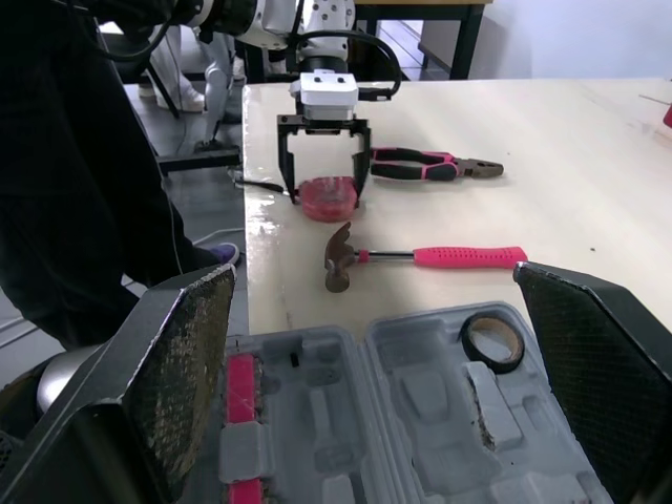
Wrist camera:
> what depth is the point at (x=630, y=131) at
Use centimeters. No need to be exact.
59 centimeters.
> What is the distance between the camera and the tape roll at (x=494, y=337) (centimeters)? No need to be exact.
30 centimeters.
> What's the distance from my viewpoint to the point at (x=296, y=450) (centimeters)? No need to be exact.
24 centimeters.
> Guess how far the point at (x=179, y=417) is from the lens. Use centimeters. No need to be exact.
7 centimeters.
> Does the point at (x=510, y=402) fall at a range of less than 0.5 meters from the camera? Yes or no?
Yes.
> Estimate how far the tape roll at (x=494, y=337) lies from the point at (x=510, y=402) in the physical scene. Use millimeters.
50 millimeters.
